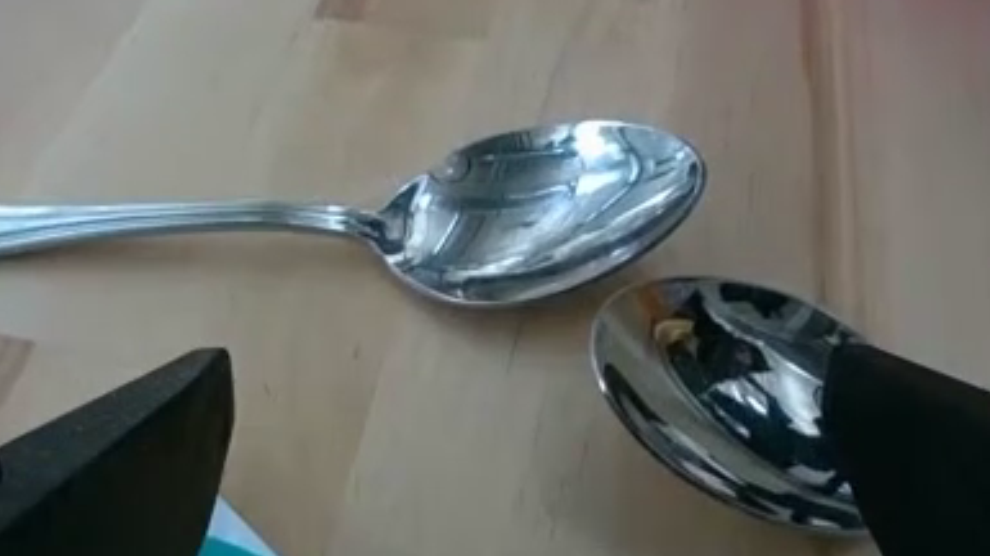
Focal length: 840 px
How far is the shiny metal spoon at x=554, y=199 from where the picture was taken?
About 0.151 meters
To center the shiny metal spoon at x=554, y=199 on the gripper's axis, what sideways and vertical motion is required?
0.008 meters to the right and 0.010 meters up
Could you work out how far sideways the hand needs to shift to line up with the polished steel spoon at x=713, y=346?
0.031 meters to the right
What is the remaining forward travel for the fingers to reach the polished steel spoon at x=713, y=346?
About 0.022 meters
